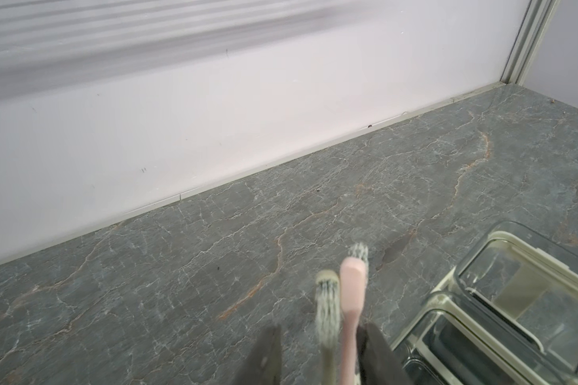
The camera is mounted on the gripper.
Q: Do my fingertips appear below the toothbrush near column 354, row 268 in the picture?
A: yes
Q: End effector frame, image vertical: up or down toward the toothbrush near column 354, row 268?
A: up
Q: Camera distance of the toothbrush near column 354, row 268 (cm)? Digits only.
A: 10.0
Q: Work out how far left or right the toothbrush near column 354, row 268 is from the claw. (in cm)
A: right 1.5
